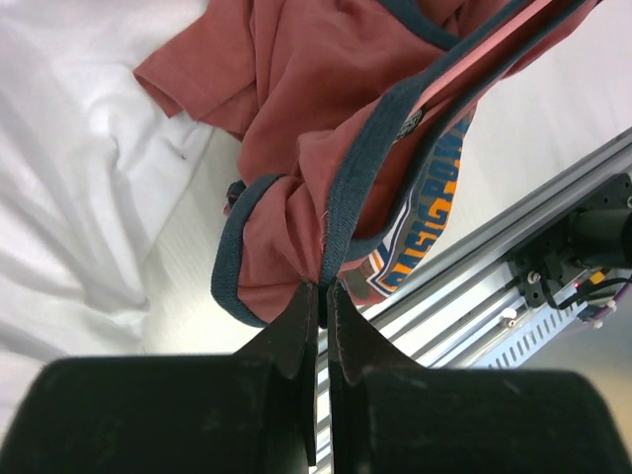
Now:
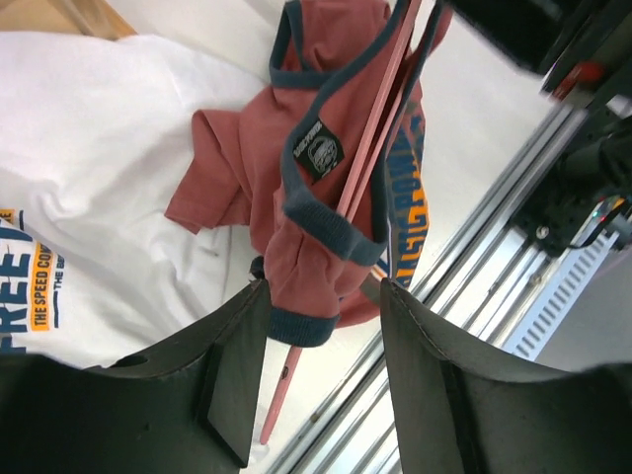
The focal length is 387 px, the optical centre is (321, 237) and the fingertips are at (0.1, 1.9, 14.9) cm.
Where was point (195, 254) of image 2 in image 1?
[153, 144]
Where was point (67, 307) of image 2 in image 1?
out of view
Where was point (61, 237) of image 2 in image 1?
out of view
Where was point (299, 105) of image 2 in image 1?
[375, 21]
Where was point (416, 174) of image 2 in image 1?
[457, 163]
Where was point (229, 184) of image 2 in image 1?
[240, 72]
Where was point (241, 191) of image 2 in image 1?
[253, 88]
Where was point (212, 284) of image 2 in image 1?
[162, 193]
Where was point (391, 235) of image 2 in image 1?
[405, 221]
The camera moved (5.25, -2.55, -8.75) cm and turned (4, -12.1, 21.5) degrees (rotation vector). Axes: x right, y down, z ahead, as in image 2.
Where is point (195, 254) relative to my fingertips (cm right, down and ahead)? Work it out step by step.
In image 1: (153, 144)
Lens distortion: small
Corrected for the turn = (153, 144) rotated by (-4, 12.1, -21.5) degrees = (227, 225)
Parallax in x = 227 − 195 = 32 px
Pixels from centre = 227 − 321 = -94 px
Depth = (focal length × move right − pixels from centre × move ahead) / parallax = (387 × 5.25 − (-94) × (-8.75)) / 32 = (2031.75 − 822.5) / 32 = 1209.25 / 32 = 37.8 cm
Right of the camera = (x − centre x) × depth / focal length = (195 − 321) × 37.8 / 387 = -12.3 cm
Down from the camera = (y − centre y) × depth / focal length = (254 − 237) × 37.8 / 387 = 1.7 cm
Offset = (right, down, depth) − fingertips = (-12.3, 1.7, 37.8) − (0.1, 1.9, 14.9) = (-12.4, -0.2, 22.9) cm
Would closing now pinch that exact spot? no
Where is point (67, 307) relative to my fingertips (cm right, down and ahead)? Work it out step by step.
In image 1: out of view, so can't triangulate
Depth ≈ 28.4 cm
Right of the camera ≈ -18.9 cm
Down from the camera ≈ 5.2 cm
Offset = (right, down, depth) − fingertips = (-18.9, 5.2, 28.4) − (0.1, 1.9, 14.9) = (-19.0, 3.3, 13.5) cm
Would closing now pinch that exact spot? no
